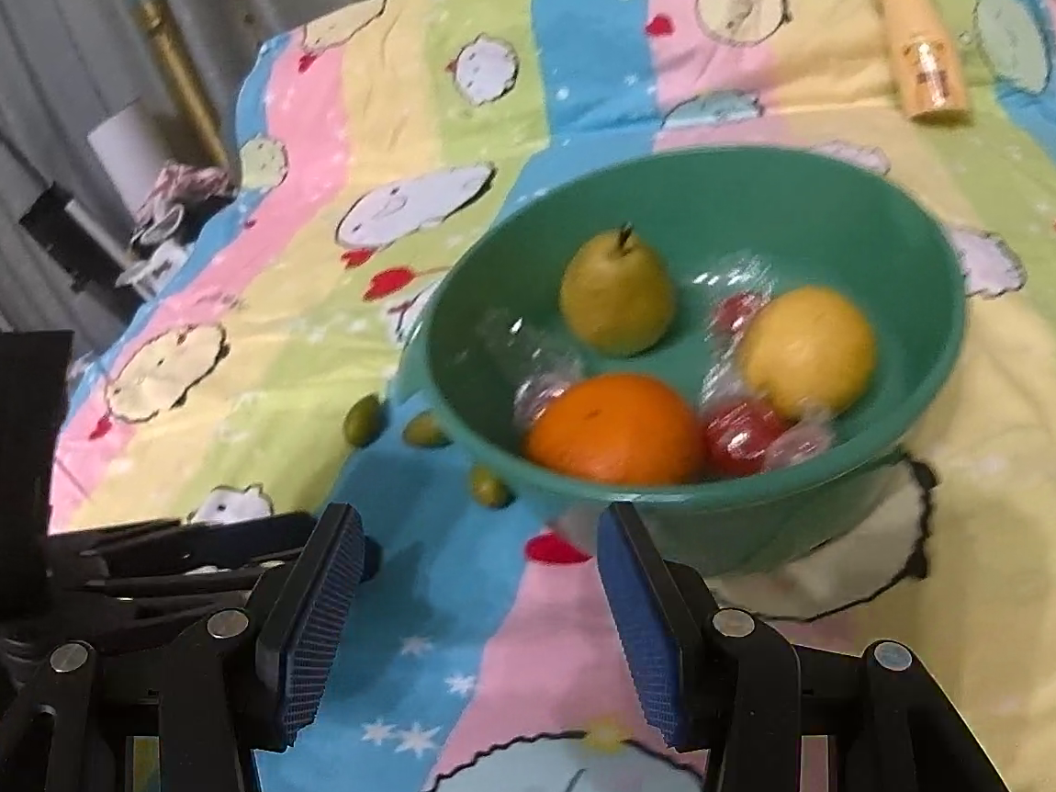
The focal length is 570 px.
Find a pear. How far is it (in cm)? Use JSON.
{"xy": [616, 293], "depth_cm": 24.3}
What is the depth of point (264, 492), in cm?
29.9
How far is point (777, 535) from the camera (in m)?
0.147
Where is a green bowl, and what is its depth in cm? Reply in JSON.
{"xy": [825, 222], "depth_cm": 22.0}
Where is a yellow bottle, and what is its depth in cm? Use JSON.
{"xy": [933, 90], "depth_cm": 30.6}
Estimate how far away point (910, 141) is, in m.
0.324
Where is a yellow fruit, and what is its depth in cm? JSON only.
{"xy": [805, 351], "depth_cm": 18.1}
